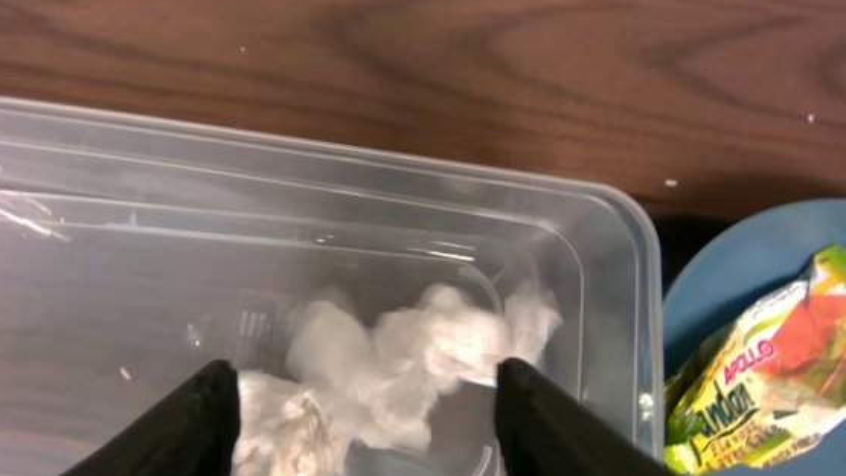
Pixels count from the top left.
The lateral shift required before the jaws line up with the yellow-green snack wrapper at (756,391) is 0.174 m right.
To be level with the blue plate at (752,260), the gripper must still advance 0.122 m.
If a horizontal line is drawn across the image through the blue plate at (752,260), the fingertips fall below it.
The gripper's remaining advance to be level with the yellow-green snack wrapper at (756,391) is 0.088 m.
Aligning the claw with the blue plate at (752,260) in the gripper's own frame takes 0.180 m right and 0.048 m down.
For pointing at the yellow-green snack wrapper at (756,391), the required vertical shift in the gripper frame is down.
